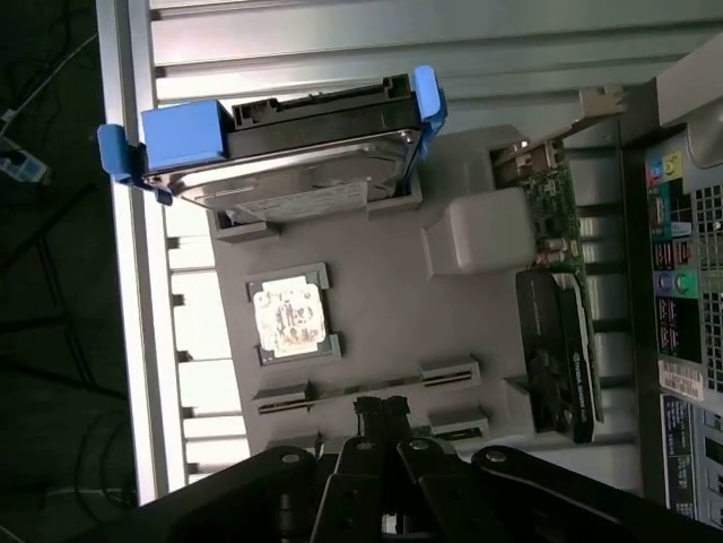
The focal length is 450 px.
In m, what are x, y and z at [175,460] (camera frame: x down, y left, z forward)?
(0.130, 0.130, 0.312)

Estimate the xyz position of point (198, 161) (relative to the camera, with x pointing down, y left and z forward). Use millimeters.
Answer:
(-39, 54, 148)

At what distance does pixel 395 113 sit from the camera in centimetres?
15.1

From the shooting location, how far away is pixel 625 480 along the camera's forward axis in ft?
0.993

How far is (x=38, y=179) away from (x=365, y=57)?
1153 mm

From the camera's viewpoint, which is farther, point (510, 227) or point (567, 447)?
point (567, 447)

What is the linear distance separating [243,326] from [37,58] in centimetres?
127.1

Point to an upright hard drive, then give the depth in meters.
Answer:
(284, 152), 0.152 meters

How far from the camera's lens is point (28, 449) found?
113.9 centimetres

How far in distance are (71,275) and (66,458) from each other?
1.560ft

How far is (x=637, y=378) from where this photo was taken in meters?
0.288

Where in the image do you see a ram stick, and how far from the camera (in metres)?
[340,393], 0.295 metres

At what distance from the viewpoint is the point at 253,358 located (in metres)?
0.302

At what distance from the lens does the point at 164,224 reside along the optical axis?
310 millimetres

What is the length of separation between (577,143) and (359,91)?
21.4cm

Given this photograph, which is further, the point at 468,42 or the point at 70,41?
the point at 70,41

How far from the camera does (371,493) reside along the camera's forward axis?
8.5 cm

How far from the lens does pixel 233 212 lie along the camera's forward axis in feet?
0.731
